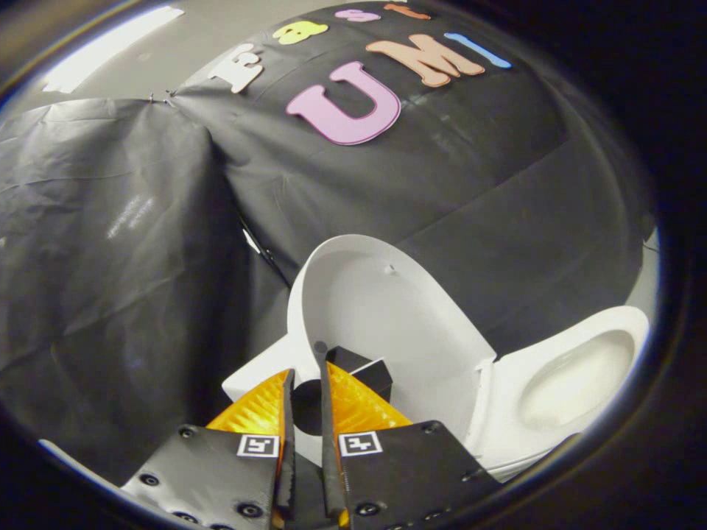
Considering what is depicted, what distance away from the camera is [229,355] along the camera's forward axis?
0.43 meters

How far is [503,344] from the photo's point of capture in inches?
24.69

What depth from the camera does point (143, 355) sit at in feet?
0.92

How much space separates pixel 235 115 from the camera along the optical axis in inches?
24.21

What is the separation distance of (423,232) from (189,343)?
1.998 feet

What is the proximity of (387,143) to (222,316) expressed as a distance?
64.0 cm

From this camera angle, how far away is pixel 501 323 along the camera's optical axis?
61.4 cm

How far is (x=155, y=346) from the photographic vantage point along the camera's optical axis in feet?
1.00

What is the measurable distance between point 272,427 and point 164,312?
424 mm

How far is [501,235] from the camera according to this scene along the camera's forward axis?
1.846ft

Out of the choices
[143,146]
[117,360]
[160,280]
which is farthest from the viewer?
[143,146]

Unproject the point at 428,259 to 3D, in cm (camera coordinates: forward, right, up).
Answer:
(61.7, 19.8, 1.8)

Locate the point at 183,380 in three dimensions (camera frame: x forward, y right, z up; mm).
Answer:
(312, -305, -248)

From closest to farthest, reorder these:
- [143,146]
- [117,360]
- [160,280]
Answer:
1. [117,360]
2. [160,280]
3. [143,146]

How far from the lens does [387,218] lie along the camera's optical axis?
2.023ft

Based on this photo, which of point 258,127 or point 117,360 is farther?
point 258,127

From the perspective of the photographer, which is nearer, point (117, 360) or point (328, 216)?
point (117, 360)

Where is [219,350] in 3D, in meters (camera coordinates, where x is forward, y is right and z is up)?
(0.416, -0.272, -0.204)

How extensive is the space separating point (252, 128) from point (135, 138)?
423 mm

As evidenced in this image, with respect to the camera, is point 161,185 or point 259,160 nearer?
point 161,185

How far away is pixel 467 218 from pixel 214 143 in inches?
33.65

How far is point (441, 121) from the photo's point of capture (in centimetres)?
51.4

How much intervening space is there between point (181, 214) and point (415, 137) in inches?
25.10
